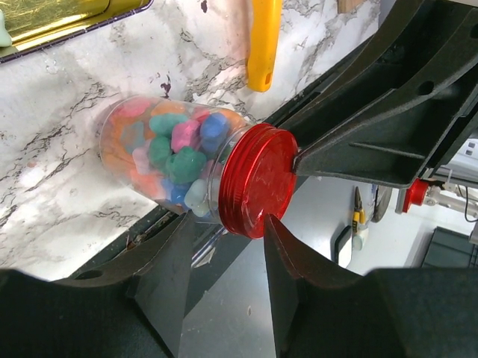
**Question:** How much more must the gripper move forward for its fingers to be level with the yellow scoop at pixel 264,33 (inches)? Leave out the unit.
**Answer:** 8.2

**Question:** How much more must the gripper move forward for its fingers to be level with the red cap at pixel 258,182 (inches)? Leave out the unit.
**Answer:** 0.4

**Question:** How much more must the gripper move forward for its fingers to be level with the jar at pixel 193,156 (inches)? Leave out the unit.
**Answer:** 1.3

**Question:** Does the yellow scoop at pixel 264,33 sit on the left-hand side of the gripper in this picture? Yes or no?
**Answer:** No.

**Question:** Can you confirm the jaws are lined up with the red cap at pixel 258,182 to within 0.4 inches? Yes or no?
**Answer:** No.

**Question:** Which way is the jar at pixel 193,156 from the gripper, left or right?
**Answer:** left

